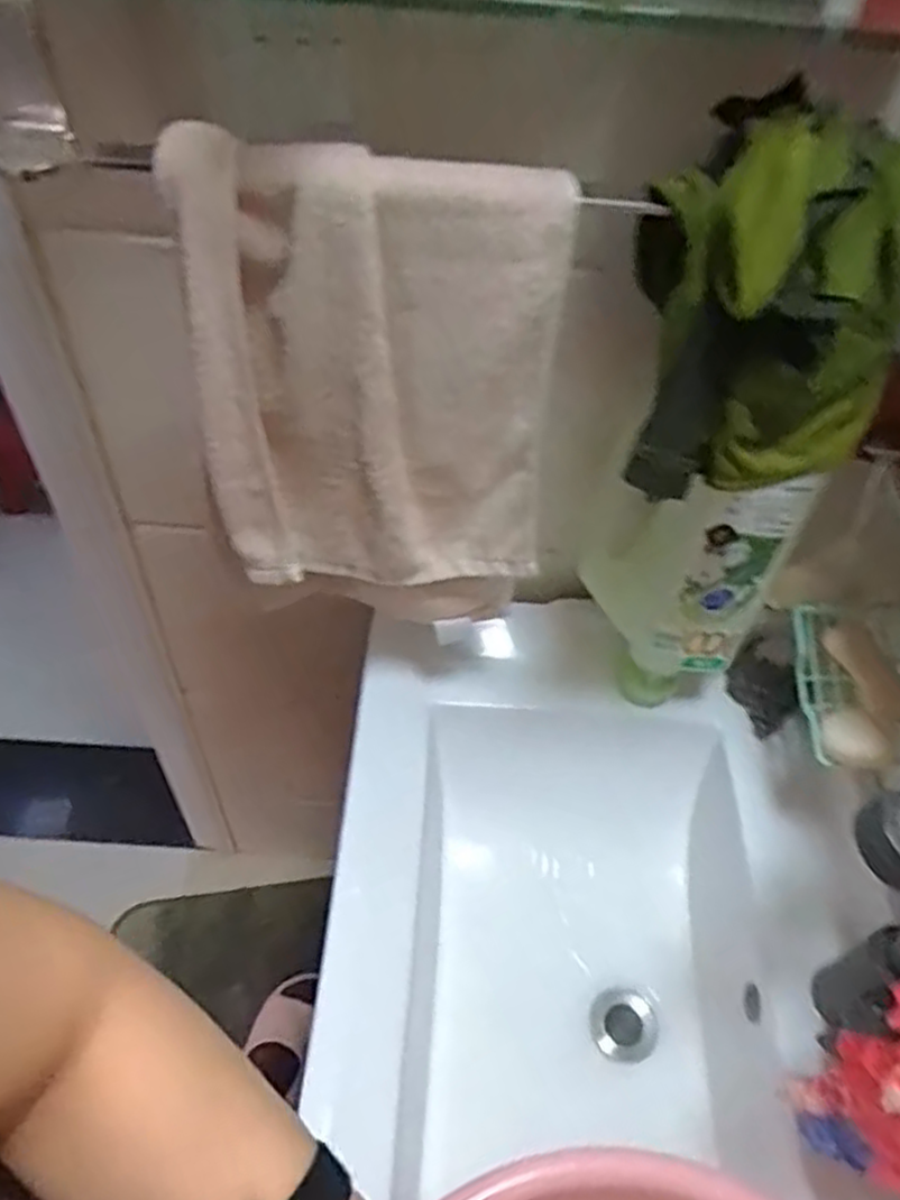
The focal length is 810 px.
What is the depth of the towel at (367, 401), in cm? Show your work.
Edges: (364, 148), (364, 605)
True size ≈ 30.6 cm
Size in the image = 605 - 148 = 457 px
Distance from the camera = focal length · true size / size in the image = 810 · 30.6 / 457 = 54.2 cm
